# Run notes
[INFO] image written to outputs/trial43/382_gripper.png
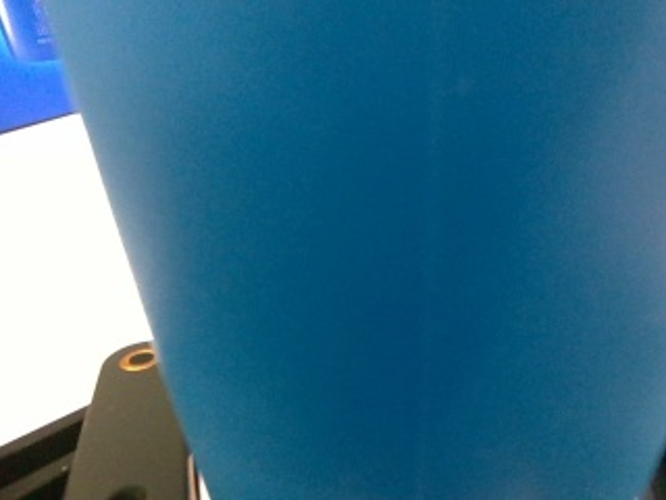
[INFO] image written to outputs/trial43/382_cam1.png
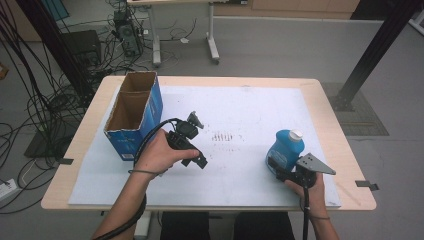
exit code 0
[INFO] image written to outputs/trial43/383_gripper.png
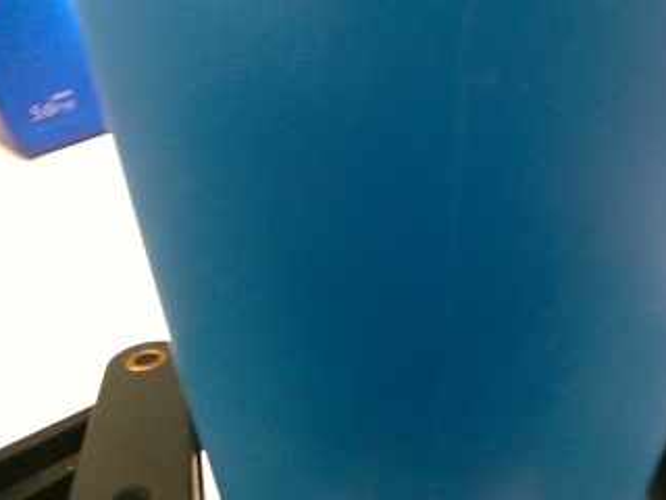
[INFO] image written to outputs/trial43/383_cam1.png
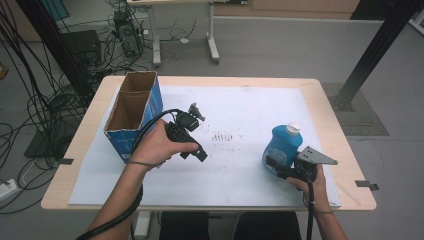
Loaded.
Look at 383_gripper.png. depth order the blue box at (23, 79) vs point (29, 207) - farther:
The blue box at (23, 79).
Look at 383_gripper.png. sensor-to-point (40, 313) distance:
8.1 inches.
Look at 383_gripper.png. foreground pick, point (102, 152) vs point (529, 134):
Point (529, 134).
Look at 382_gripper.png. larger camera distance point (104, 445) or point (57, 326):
Point (57, 326).
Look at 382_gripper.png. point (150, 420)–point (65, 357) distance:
3.9 inches.
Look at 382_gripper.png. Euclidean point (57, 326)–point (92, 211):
3.7 inches.
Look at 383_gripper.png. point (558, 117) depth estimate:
1.5 inches.
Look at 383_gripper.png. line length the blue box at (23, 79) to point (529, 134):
16.4 inches.
